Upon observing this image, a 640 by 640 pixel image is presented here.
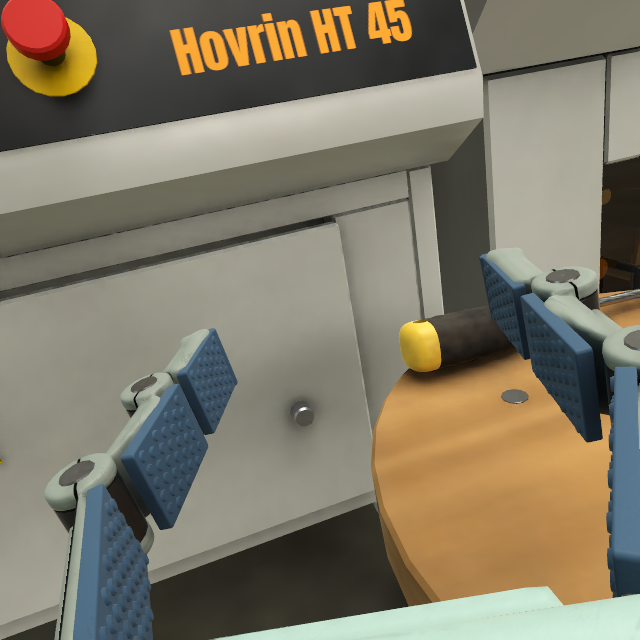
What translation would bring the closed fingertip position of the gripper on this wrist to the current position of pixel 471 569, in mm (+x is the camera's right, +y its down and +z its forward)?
(43, 80, 7)

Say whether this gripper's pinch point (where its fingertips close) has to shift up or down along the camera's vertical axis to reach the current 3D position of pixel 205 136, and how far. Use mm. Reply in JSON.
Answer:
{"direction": "up", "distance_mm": 154}

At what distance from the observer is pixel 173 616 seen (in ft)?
2.91

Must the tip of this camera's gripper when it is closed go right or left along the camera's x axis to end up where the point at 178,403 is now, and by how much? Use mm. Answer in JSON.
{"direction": "left", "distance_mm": 51}

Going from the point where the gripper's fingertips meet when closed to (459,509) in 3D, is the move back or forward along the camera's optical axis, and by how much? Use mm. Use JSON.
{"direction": "forward", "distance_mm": 33}

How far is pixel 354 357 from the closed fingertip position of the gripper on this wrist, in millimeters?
401

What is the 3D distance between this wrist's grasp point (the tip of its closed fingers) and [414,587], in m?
0.09

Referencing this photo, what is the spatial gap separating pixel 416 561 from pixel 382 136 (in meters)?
0.37

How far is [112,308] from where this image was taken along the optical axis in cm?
47.5

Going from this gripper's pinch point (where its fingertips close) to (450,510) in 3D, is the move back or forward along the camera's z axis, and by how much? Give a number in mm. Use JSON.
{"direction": "forward", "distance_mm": 34}

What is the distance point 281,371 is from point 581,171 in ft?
1.79

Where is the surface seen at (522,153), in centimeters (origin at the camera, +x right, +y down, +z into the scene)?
(28.4, -23.3, 70.9)

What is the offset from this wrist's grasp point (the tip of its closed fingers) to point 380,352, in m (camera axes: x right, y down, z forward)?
(0.061, 0.032, 0.429)

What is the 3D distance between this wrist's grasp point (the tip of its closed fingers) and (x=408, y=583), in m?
0.10

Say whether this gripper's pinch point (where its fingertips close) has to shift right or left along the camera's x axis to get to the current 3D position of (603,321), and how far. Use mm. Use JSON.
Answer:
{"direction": "right", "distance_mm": 53}

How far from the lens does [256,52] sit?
0.41 metres

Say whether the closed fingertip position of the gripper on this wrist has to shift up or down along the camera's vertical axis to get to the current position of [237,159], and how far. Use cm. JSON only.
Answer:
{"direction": "up", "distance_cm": 14.0}

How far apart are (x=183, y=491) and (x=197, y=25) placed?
39.0cm

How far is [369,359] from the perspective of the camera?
598 mm

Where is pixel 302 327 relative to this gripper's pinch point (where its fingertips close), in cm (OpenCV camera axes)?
(-2.9, 0.1, 36.8)
